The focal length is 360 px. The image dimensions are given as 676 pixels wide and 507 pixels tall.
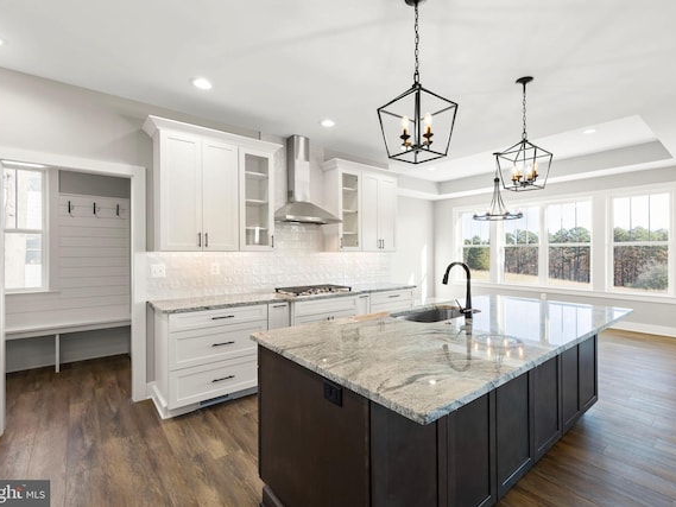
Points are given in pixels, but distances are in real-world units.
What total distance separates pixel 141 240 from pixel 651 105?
4818mm

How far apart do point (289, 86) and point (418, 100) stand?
5.11 feet

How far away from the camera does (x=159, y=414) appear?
2.97 meters

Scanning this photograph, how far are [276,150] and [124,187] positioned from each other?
7.55ft

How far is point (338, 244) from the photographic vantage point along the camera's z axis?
4.37 meters

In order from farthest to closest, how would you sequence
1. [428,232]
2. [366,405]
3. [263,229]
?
[428,232] → [263,229] → [366,405]

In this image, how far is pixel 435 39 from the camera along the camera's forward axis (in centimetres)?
231

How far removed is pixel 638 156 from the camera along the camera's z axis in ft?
16.0

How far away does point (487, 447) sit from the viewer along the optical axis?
171 centimetres

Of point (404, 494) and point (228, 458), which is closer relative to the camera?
point (404, 494)

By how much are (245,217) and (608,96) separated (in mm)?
3564

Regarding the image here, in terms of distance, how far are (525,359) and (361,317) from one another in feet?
3.47

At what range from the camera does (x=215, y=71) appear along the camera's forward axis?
2.77 meters

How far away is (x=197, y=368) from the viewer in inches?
118

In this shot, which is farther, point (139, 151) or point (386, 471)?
point (139, 151)

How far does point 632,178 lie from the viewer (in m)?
5.45

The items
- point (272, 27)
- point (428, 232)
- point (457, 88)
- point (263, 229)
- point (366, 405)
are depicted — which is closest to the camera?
point (366, 405)

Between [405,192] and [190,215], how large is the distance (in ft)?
16.3

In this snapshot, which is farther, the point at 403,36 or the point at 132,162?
the point at 132,162

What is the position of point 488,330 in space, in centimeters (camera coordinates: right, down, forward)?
(84, 43, 196)

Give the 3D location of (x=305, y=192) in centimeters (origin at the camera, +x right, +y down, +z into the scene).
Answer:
(-37, -71, 418)

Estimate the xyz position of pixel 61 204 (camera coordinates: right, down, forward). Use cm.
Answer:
(-326, -58, 430)

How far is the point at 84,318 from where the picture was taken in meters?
4.38
